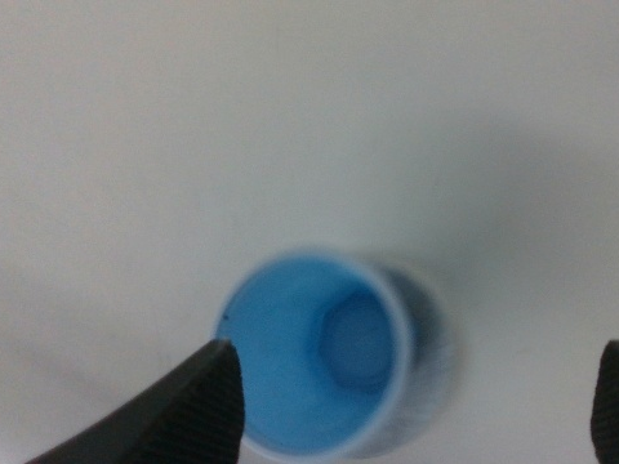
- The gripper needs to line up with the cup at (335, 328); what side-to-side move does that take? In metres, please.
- Maybe 0.029 metres to the left.
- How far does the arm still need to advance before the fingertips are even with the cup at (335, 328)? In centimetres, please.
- Roughly 13.6 centimetres ahead of the tips.
